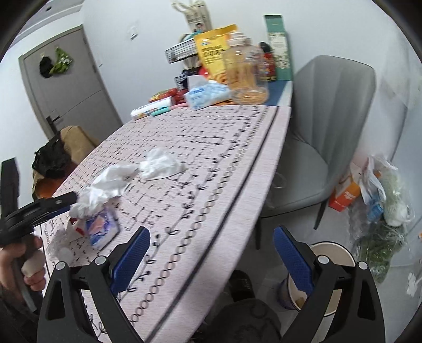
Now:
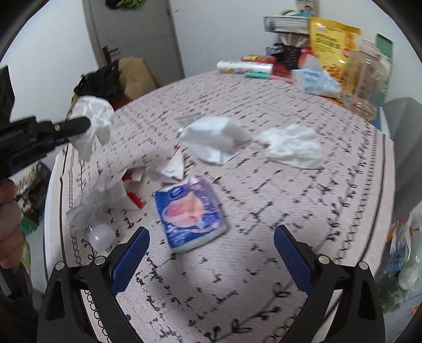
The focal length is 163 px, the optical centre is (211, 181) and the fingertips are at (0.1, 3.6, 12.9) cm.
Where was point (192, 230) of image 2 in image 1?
[98, 234]
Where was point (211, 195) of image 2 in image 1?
[109, 214]
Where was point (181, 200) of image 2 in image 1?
[94, 221]
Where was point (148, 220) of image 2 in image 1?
[87, 240]
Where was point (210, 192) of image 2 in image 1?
[109, 213]
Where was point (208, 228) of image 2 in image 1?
[106, 231]
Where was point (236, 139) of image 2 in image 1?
[124, 175]
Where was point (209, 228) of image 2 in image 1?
[106, 231]
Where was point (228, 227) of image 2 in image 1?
[119, 229]
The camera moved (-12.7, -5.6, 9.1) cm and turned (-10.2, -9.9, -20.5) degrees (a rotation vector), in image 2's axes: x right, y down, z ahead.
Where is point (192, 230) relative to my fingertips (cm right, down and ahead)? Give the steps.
Match in image 1: (98, 234)
Lens distortion: large, but it has little effect on this depth
Corrected for the turn = (98, 234) rotated by (10.2, 9.9, 20.5) degrees = (132, 168)
Shift in y = 168 - 230 = -62 px
Pixels from centre = 168 - 181 = -13 px
Depth = (focal length × move down - pixels from centre × move ahead) / shift = (163 × (-5.6) - (-13) × 9.1) / (-62) = (-912.8 - (-118.3)) / (-62) = -794.5 / (-62) = 12.8 cm
Right of the camera ≈ -1.6 cm
Down from the camera ≈ 4.0 cm
From the fingertips = (right, down, depth) - fingertips = (-1.6, 4.0, 12.8) - (0.1, 3.6, 12.9) = (-1.7, 0.4, -0.1) cm
Between the fingers? yes
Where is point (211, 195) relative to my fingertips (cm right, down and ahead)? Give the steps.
Match in image 1: (109, 214)
Lens distortion: too large to triangulate
Estimated depth ≈ 15.8 cm
Right of the camera = (x - centre x) × depth / focal length = (211 - 211) × 15.8 / 163 = 0.0 cm
Down from the camera = (y - centre y) × depth / focal length = (195 - 181) × 15.8 / 163 = 1.4 cm
From the fingertips = (right, down, depth) - fingertips = (0.0, 1.4, 15.8) - (0.1, 3.6, 12.9) = (-0.1, -2.2, 2.9) cm
Between the fingers? no
